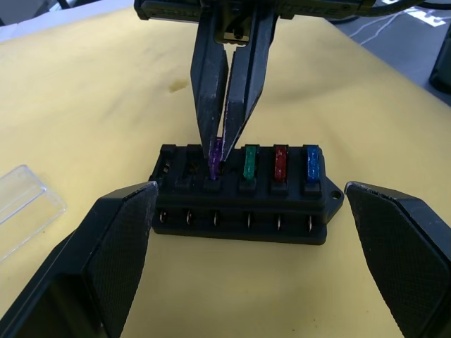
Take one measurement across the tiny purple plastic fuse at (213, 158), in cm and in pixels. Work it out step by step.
Real size ≈ 2.1 cm
Edge pixels: (212, 179), (216, 138)
Size in pixels = √((216 − 212)² + (179 − 138)²) = 41 px
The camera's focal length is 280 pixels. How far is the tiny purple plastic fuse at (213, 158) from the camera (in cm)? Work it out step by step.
Distance = focal length × real size / size in pixels = 280 × 2.1 / 41 = 14.3 cm
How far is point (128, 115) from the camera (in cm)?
23.5
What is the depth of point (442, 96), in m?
0.216
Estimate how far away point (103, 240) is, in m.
0.063
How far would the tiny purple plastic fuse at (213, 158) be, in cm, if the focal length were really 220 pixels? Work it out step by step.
Distance = focal length × real size / size in pixels = 220 × 2.1 / 41 = 11.3 cm
